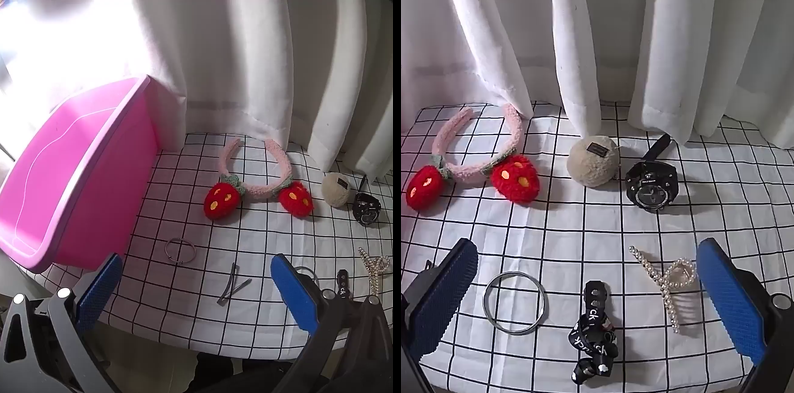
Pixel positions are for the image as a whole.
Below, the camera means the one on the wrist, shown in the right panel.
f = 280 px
### 100 mm wide hole, the beige fluffy ball near x=593, y=162 pass or not
Yep.

### Distance between the beige fluffy ball near x=593, y=162 and the black grid near x=742, y=207 please
Report lengths in mm. Answer in a sentence.
It comes to 224 mm.

### which one is more distant the beige fluffy ball near x=593, y=162 or the black lettered strap near x=593, y=336
Answer in a sentence.
The more distant is the beige fluffy ball.

### Quick one: depth of the black watch near x=651, y=187 (mm)? Answer in a sentence.
It's roughly 320 mm from the lens.

### How far are the black lettered strap near x=593, y=336 and the black watch near x=651, y=187 from each other (mm)? Tell me briefly.
approx 181 mm

### What distance is the black grid near x=742, y=207 from the camera at (mm)? Tell me briefly.
Looks like 347 mm.

### How far does the camera sit from the pearl hair clip near x=668, y=280 (mm)? Tell me briefly.
291 mm.

